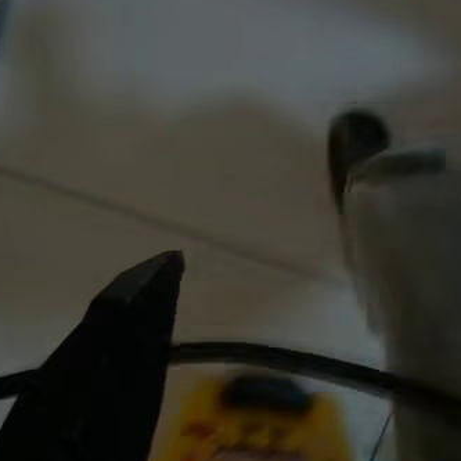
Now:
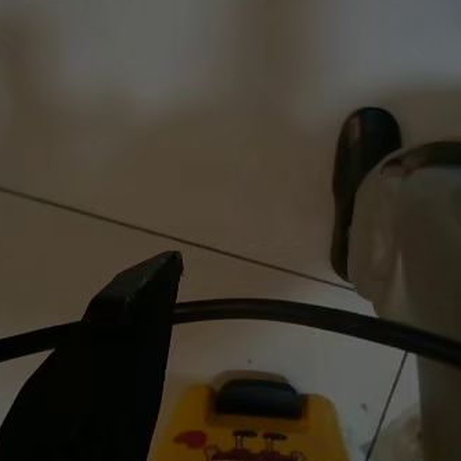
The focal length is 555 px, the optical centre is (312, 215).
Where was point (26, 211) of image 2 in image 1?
[47, 200]
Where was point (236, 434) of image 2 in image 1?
[243, 428]
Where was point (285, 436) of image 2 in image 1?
[291, 432]
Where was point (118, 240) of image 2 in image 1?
[135, 232]
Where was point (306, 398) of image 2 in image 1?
[312, 397]
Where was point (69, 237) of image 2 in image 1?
[88, 227]
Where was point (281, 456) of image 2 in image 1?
[286, 451]
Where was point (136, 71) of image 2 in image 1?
[159, 67]
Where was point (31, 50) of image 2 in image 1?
[57, 43]
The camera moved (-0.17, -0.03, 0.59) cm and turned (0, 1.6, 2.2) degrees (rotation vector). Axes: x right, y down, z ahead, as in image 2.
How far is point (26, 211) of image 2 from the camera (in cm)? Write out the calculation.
In image 1: (47, 200)
Lens distortion: small
Corrected for the turn = (47, 200) rotated by (0, -1.6, -2.2) degrees = (27, 210)
Shift in x = 27 - 26 = 1 px, too small to triangulate
Depth by eye ≈ 57.4 cm
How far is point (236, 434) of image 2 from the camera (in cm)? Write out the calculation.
In image 1: (243, 428)
Lens distortion: small
Corrected for the turn = (243, 428) rotated by (0, -1.6, -2.2) degrees = (235, 432)
Shift in y = 432 - 434 = -2 px, too small to triangulate
Depth by eye ≈ 53.3 cm
